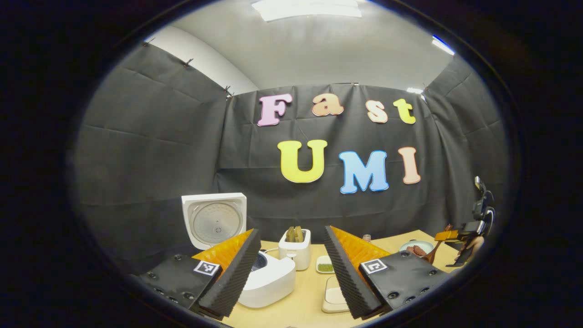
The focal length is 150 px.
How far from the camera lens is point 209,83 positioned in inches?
39.41

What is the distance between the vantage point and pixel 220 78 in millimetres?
1728

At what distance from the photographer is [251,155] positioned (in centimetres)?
109.6

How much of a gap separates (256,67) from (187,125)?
91.25 inches

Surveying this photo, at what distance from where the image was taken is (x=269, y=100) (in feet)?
3.93

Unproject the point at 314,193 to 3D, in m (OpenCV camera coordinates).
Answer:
(0.141, 0.208, 0.961)

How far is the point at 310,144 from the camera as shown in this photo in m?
1.02

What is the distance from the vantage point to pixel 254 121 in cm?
118.1

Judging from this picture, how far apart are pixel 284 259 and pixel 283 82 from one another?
3.31 metres

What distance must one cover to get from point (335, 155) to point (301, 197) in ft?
1.31

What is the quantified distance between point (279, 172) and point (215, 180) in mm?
556

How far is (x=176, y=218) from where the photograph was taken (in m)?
0.65

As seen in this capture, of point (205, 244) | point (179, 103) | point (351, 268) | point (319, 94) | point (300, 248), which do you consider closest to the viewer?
point (351, 268)

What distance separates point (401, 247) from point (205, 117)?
167.6 centimetres

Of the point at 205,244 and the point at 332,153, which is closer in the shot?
the point at 205,244

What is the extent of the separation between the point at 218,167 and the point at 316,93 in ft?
3.67

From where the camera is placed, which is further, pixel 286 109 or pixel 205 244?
pixel 286 109

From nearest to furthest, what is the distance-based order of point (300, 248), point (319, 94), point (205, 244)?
point (205, 244) → point (300, 248) → point (319, 94)

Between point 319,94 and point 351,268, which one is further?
point 319,94

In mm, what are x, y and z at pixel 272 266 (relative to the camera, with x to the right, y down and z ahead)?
(-64, 347, 340)

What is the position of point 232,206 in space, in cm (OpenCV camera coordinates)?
(-23.5, 17.7, 51.4)

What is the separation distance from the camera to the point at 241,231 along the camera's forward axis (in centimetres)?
56.1

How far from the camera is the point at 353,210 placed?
87.5cm
